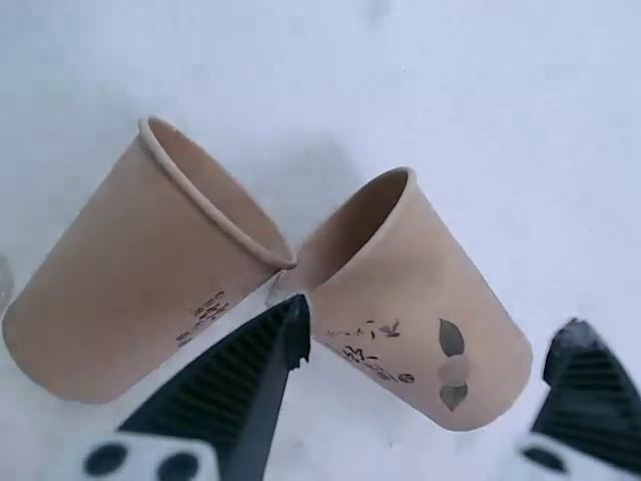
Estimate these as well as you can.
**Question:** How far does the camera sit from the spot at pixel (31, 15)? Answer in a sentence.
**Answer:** The camera sees the spot at pixel (31, 15) at a depth of 188 millimeters.

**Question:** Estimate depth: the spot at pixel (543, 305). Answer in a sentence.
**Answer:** The depth of the spot at pixel (543, 305) is 226 millimeters.

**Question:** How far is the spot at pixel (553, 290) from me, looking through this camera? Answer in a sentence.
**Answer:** Relative to the camera, the spot at pixel (553, 290) sits at a depth of 226 millimeters.

